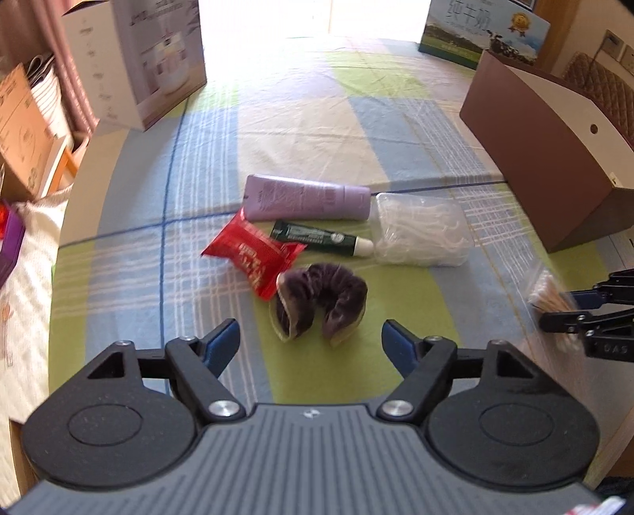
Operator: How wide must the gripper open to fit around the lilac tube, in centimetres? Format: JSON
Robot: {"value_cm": 3.4}
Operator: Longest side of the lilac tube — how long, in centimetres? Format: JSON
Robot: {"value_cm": 11.1}
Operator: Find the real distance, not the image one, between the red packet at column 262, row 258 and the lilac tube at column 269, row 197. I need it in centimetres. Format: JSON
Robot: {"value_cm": 7.0}
